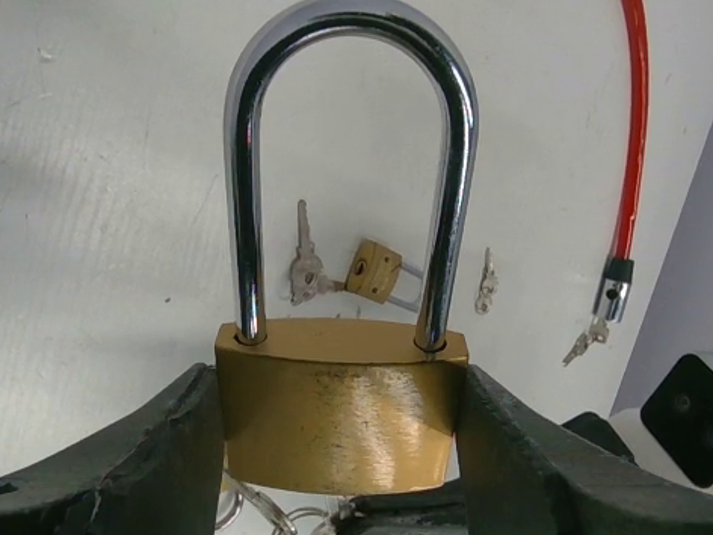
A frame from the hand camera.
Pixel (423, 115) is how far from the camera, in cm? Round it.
about 33 centimetres

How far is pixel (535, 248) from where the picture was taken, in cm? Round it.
about 46 centimetres

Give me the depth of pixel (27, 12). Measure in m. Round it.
about 0.19 metres

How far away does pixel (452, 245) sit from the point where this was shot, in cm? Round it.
about 12 centimetres

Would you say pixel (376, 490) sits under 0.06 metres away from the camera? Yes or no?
no

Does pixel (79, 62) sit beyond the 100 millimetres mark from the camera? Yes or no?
yes

